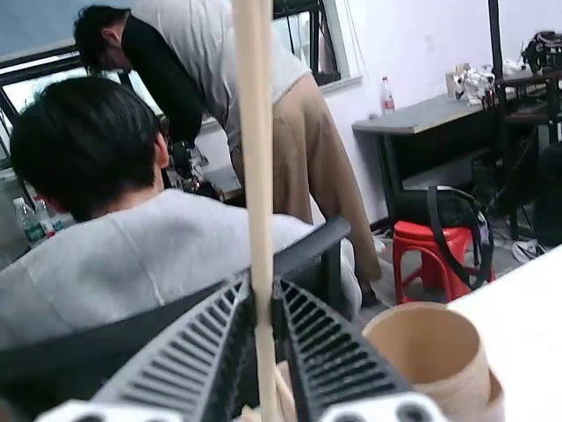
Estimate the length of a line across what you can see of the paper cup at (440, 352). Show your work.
Physical size: about 8.3 cm
Edge pixels: (396, 307), (488, 401)
Size in pixels = sqrt((488 - 396)^2 + (401 - 307)^2) = 132 px
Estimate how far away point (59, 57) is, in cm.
172.7
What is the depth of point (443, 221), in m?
1.340
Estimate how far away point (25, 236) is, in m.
1.565
